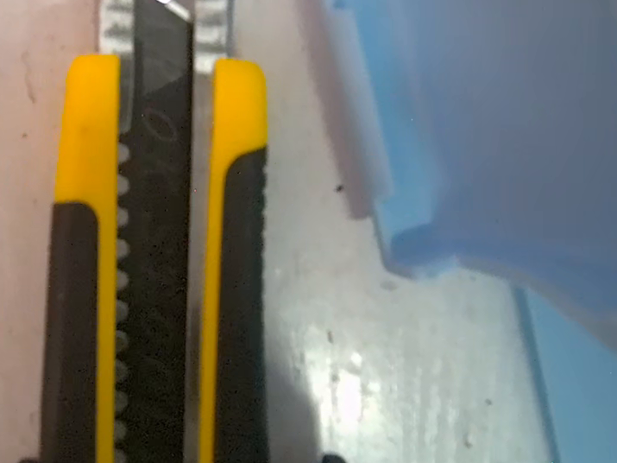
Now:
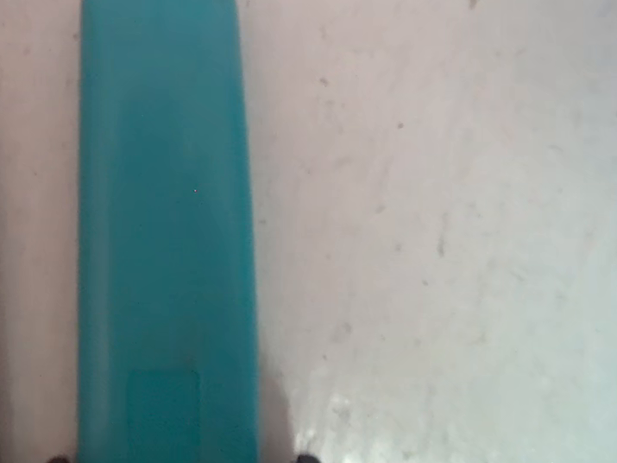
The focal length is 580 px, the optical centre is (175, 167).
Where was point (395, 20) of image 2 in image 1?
out of view
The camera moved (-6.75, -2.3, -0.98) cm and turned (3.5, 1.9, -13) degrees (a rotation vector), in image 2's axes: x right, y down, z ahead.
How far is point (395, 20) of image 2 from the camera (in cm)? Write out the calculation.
In image 1: out of view, so can't triangulate
Estimated depth ≈ 9.4 cm
